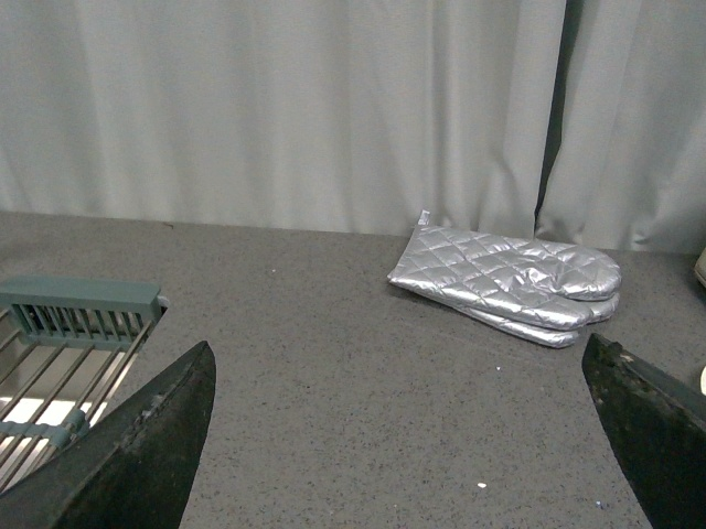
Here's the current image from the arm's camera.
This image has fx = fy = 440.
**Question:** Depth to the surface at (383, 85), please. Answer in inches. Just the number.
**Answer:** 21.3

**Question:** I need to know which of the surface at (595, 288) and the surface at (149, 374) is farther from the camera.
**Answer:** surface at (595, 288)

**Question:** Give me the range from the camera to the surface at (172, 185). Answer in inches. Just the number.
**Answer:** 25.3

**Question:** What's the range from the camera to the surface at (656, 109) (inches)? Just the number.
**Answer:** 21.5

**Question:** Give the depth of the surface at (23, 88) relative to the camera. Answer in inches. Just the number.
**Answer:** 22.8

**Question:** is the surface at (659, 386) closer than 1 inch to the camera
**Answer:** No.

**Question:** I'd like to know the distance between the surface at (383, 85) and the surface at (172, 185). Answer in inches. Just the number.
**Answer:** 13.1

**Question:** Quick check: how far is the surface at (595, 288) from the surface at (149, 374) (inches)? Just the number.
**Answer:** 19.2

